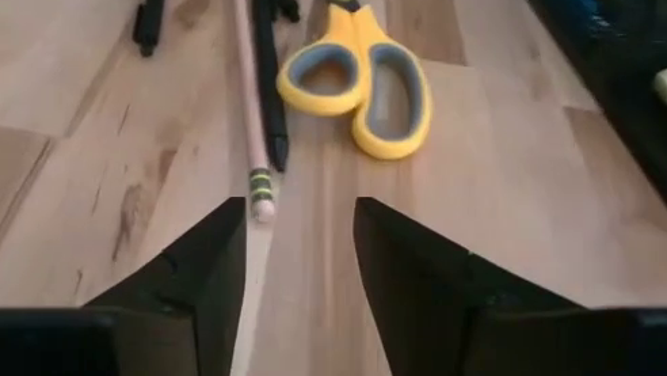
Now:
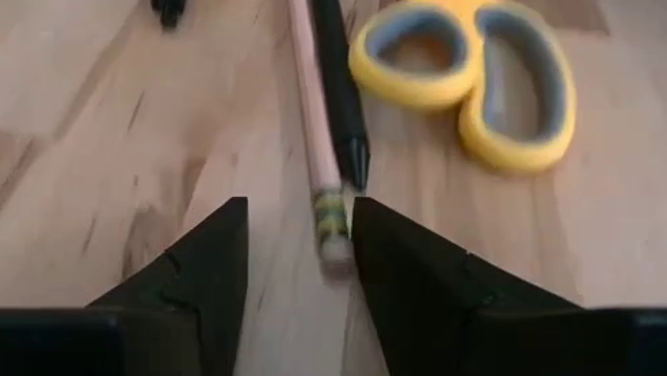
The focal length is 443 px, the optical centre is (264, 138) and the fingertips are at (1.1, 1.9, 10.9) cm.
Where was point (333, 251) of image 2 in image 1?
[260, 207]
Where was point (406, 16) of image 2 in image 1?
[318, 53]
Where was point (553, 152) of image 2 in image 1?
[412, 146]
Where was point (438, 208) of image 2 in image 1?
[334, 184]
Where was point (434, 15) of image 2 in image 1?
[338, 52]
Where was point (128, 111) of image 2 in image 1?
[118, 118]
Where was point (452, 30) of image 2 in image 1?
[350, 63]
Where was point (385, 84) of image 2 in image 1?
[300, 101]
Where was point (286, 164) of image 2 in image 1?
[232, 153]
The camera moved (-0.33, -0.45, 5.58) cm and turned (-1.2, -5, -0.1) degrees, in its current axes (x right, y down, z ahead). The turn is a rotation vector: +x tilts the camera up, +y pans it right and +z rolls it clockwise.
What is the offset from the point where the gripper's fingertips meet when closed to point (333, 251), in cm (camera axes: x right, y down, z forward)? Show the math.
In image 1: (260, 207)
Lens distortion: small
Corrected for the turn = (260, 207) rotated by (1.2, 5, 0.1) degrees = (299, 198)
Disparity in y = 198 - 251 = -53 px
Pixels from centre = 198 - 138 = 60 px
Depth = (focal length * move down - pixels from centre * move ahead) / disparity = (443 * (-0.45) - 60 * 5.58) / (-53) = (-199.35 - 334.8) / (-53) = -534.15 / (-53) = 10.1 cm
Right of the camera = (x - centre x) * depth / focal length = (333 - 264) * 10.1 / 443 = 1.6 cm
Down from the camera = (y - centre y) * depth / focal length = (251 - 138) * 10.1 / 443 = 2.6 cm
From the fingertips = (right, down, depth) - fingertips = (1.6, 2.6, 10.1) - (1.1, 1.9, 10.9) = (0.5, 0.7, -0.8) cm
If I closed now, would that point be between the fingertips? yes
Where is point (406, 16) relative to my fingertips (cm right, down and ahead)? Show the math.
In image 1: (318, 53)
Lens distortion: small
Corrected for the turn = (318, 53) rotated by (1.2, 5, 0.1) degrees = (358, 42)
Disparity in x = 358 - 406 = -48 px
Pixels from centre = 358 - 264 = 94 px
Depth = (focal length * move right - pixels from centre * move ahead) / disparity = (443 * (-0.33) - 94 * 5.58) / (-48) = (-146.19 - 524.52) / (-48) = -670.71 / (-48) = 14.0 cm
Right of the camera = (x - centre x) * depth / focal length = (406 - 264) * 14.0 / 443 = 4.5 cm
Down from the camera = (y - centre y) * depth / focal length = (16 - 138) * 14.0 / 443 = -3.9 cm
From the fingertips = (right, down, depth) - fingertips = (4.5, -3.9, 14.0) - (1.1, 1.9, 10.9) = (3.4, -5.8, 3.1) cm
If I closed now, would that point be between the fingertips? no
